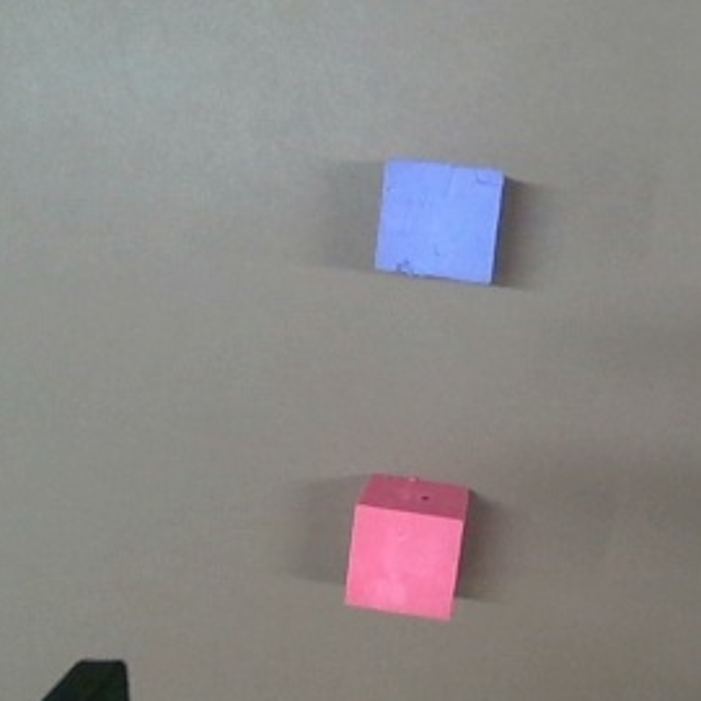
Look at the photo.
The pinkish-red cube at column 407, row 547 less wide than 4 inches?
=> yes
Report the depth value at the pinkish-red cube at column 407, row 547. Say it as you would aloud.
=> twenty-two inches
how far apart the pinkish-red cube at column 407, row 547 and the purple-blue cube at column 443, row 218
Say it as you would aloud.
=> seven inches
